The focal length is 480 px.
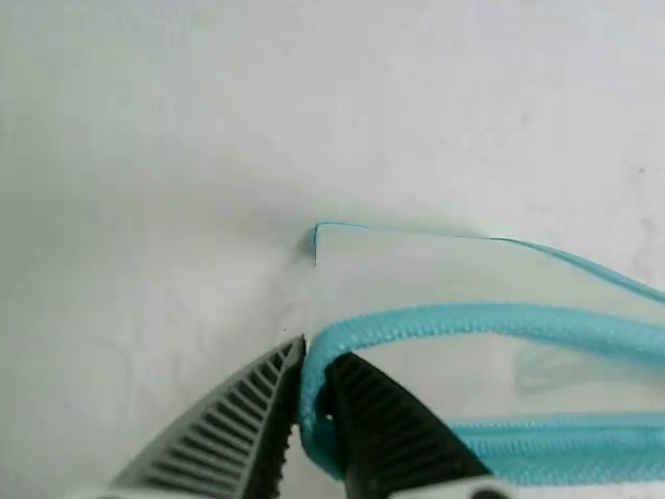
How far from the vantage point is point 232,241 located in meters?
0.27

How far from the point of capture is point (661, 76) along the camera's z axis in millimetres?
289

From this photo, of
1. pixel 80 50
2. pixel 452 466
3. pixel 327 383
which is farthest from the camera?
pixel 80 50

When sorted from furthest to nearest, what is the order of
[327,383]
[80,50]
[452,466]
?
[80,50], [327,383], [452,466]

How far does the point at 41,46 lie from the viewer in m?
0.25

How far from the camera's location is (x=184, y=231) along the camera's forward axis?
0.27m

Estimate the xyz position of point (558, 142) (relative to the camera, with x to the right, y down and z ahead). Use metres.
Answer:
(0.133, -0.063, 0.286)

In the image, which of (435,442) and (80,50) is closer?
(435,442)

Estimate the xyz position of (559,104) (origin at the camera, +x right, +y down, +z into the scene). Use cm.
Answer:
(13.3, -8.5, 28.4)

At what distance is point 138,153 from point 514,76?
0.22m

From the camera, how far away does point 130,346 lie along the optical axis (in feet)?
0.89

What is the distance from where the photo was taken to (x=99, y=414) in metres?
0.27

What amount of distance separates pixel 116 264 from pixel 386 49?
194 millimetres

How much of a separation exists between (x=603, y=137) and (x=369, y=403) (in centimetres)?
26.2

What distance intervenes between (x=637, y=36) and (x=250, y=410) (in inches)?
12.40

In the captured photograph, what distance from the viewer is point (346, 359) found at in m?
0.12

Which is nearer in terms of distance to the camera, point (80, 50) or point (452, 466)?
point (452, 466)

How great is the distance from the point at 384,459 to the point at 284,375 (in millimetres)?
33

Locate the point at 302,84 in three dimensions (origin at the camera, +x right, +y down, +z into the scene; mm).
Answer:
(-17, -93, 269)

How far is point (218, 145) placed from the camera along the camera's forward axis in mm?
267

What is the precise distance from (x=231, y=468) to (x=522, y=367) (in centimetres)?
21.6

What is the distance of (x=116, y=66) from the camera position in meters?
0.26
